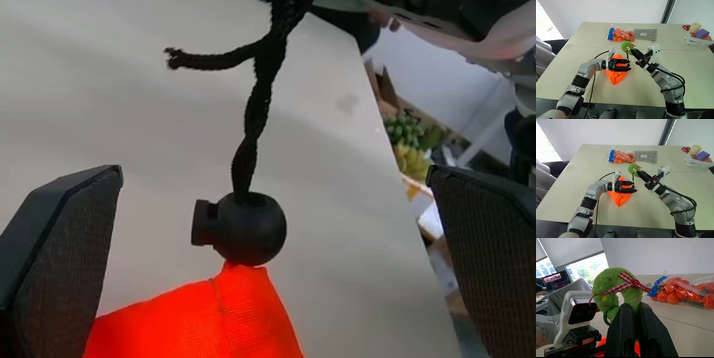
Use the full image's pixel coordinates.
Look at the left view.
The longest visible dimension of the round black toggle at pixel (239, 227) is 0.026 m.
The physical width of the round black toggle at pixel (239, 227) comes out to 0.017 m.
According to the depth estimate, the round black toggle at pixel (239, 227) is 0.116 m from the camera.
